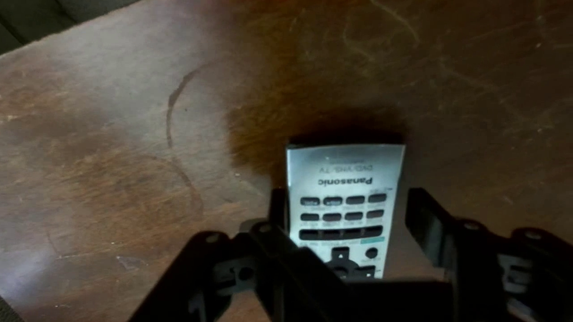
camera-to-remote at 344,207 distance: 0.163 m.
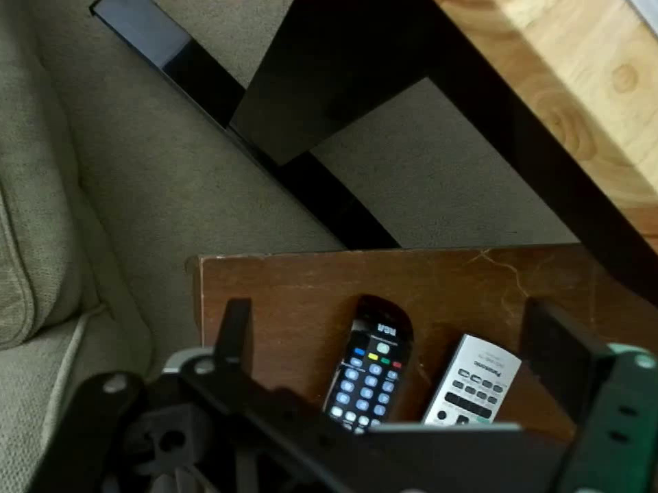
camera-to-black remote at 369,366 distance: 0.344 m.
